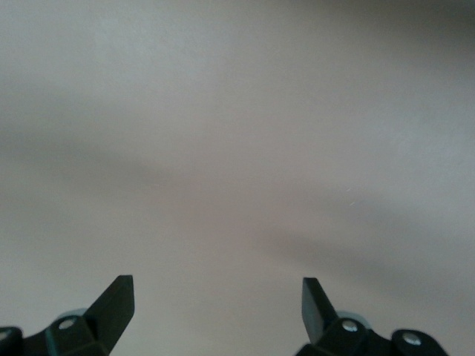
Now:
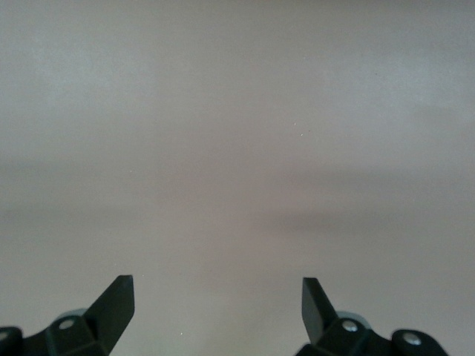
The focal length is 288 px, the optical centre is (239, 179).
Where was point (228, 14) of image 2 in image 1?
[313, 51]
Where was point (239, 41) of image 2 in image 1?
[316, 83]
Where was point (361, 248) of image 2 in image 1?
hidden
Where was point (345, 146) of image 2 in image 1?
[398, 231]
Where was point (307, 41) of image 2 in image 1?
[394, 104]
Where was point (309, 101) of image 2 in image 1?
[373, 170]
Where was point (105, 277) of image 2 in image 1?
[97, 282]
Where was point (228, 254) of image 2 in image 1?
[231, 303]
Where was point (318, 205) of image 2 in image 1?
[347, 285]
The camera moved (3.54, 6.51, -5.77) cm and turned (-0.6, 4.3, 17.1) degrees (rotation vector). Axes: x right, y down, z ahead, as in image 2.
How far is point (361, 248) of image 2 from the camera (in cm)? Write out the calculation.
In image 1: hidden, so can't triangulate
Estimated depth ≈ 57.2 cm
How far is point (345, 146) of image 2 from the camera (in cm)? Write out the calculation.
In image 1: (398, 231)
Lens distortion: small
With the camera's turn undone = (398, 231) rotated by (0.6, -4.3, -17.1) degrees = (378, 182)
Disparity in y = 182 − 146 = 36 px
Pixels from centre = 182 − 179 = 3 px
Depth = (focal length × move down − pixels from centre × move ahead) / disparity = (288 × 6.51 − 3 × (-5.77)) / 36 = (1874.88 − (-17.31)) / 36 = 1892.19 / 36 = 52.6 cm
